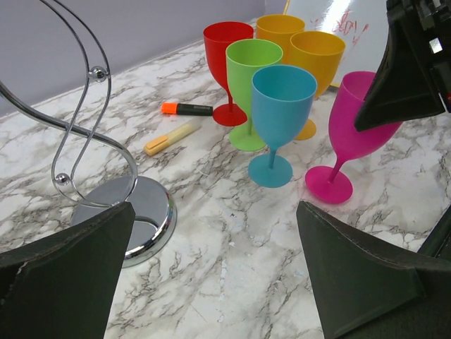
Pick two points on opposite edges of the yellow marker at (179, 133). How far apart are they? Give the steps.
Real size ≈ 12.3 cm
Opposite edges: (144, 151), (200, 123)
Apparent size = √((200 - 144)² + (151 - 123)²) = 63 px
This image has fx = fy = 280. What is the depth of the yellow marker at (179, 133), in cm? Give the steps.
Distance from the camera = focal length × real size / apparent size = 280 × 12.3 / 63 = 54.7 cm
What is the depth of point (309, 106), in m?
0.336
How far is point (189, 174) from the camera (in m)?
0.464
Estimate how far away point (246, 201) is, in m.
0.427
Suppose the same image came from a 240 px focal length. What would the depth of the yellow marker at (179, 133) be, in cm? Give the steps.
Distance from the camera = focal length × real size / apparent size = 240 × 12.3 / 63 = 46.9 cm
